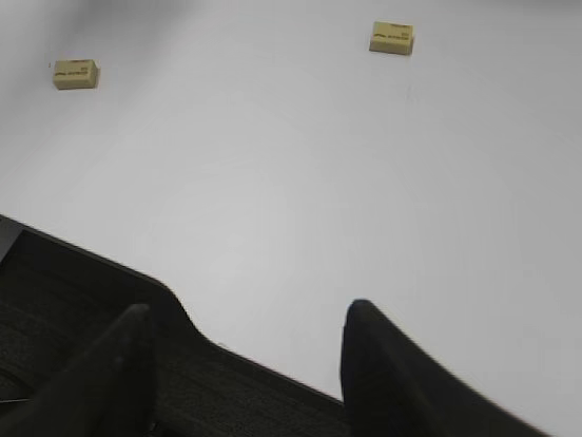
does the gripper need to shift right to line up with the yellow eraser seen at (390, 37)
yes
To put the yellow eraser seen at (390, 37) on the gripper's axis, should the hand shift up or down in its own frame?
up
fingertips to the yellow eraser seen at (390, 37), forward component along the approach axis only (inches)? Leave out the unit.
13.3
